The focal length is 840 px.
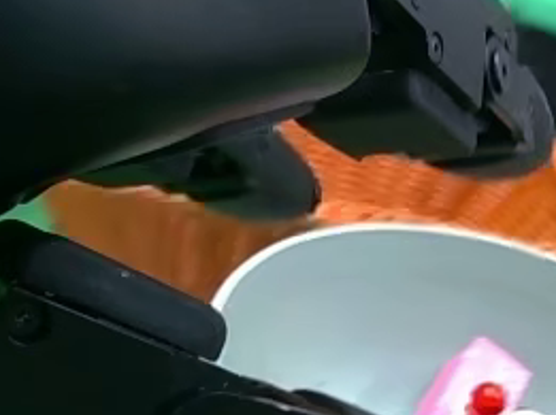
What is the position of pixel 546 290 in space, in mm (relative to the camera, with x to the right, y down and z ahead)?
(113, 35, 341)

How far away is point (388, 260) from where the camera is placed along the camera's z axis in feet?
1.114

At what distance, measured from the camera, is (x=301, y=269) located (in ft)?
1.037

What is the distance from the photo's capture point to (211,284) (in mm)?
411

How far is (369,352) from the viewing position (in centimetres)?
34.4

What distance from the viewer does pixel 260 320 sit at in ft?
0.990

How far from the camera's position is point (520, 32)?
3.375 ft

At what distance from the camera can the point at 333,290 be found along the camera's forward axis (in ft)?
1.084

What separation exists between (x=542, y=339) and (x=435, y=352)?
0.046 metres

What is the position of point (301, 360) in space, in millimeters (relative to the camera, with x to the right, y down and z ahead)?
(9, 60, 325)

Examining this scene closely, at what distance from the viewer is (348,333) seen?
0.339m

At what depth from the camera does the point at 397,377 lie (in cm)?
34.7

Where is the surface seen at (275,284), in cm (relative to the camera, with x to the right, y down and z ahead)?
(0.0, 2.8, 30.5)
